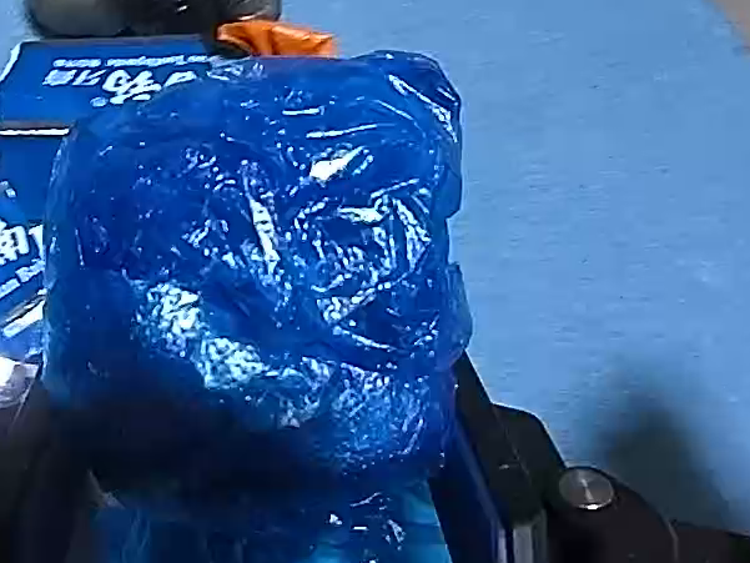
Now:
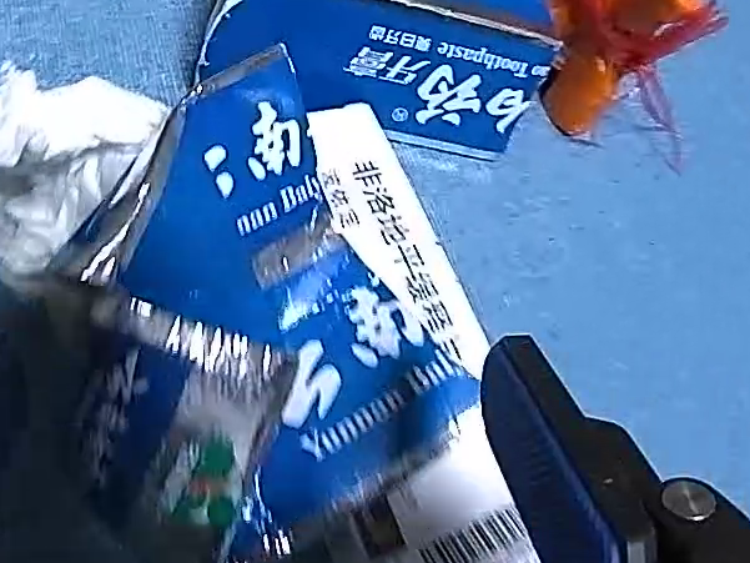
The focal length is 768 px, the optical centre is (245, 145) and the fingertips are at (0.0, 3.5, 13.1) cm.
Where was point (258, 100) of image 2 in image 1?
out of view
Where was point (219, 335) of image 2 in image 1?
out of view
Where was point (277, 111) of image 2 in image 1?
[6, 223]
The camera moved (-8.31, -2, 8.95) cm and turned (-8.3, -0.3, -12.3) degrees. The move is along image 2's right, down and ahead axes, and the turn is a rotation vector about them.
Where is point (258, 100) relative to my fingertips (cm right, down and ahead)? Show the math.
In image 1: out of view, so can't triangulate
Depth by eye: about 14.5 cm
Right of the camera = (x - centre x) * depth / focal length = (258 - 245) * 14.5 / 768 = 0.2 cm
Down from the camera = (y - centre y) * depth / focal length = (100 - 145) * 14.5 / 768 = -0.8 cm
From the fingertips = (right, down, depth) - fingertips = (0.2, -0.8, 14.5) - (0.0, 3.5, 13.1) = (0.2, -4.3, 1.4) cm
Between the fingers? no
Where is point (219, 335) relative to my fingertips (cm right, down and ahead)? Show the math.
In image 1: out of view, so can't triangulate
Depth by eye: about 12.6 cm
Right of the camera = (x - centre x) * depth / focal length = (219 - 245) * 12.6 / 768 = -0.4 cm
Down from the camera = (y - centre y) * depth / focal length = (335 - 145) * 12.6 / 768 = 3.1 cm
From the fingertips = (right, down, depth) - fingertips = (-0.4, 3.1, 12.6) - (0.0, 3.5, 13.1) = (-0.4, -0.4, -0.5) cm
Between the fingers? yes
